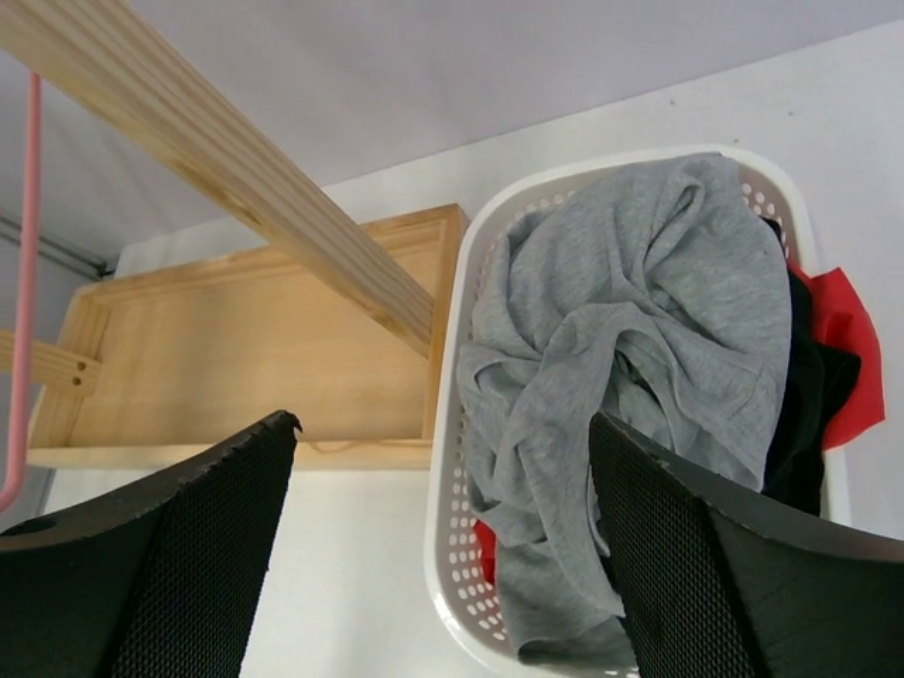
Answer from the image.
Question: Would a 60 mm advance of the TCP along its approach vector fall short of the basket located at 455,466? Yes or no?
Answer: Yes

